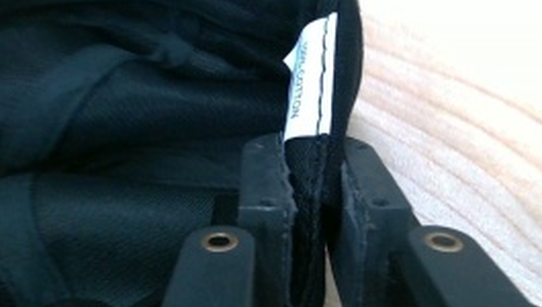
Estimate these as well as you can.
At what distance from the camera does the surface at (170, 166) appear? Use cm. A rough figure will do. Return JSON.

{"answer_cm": 16}

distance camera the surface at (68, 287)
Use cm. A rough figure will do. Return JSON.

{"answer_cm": 11}

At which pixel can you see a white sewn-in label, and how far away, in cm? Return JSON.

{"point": [307, 80], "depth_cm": 10}

